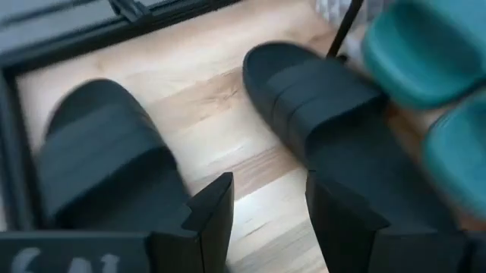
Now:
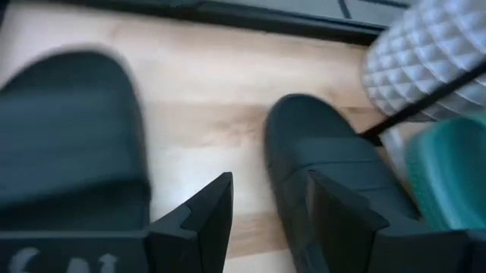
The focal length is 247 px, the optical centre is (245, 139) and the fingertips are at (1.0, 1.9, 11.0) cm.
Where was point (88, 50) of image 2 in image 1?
[89, 82]
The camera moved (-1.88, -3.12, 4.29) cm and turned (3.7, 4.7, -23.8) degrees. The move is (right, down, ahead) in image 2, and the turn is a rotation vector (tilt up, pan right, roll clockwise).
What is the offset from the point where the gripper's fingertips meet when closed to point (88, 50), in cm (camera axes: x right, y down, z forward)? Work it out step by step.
In image 1: (89, 82)
Lens distortion: small
Without the rotation = (89, 82) rotated by (-3.7, -4.7, 23.8) degrees = (98, 32)
Disparity in y = 32 - 50 = -18 px
Pixels from centre = 32 - 139 = -107 px
Depth = (focal length · move down - pixels from centre · move ahead) / disparity = (247 · (-3.12) - (-107) · 4.29) / (-18) = (-770.64 - (-459.03)) / (-18) = -311.61 / (-18) = 17.3 cm
Right of the camera = (x - centre x) · depth / focal length = (88 - 245) · 17.3 / 247 = -11.0 cm
Down from the camera = (y - centre y) · depth / focal length = (50 - 139) · 17.3 / 247 = -6.2 cm
Offset = (right, down, depth) - fingertips = (-11.0, -6.2, 17.3) - (1.0, 1.9, 11.0) = (-12.0, -8.1, 6.3) cm
Between the fingers? no
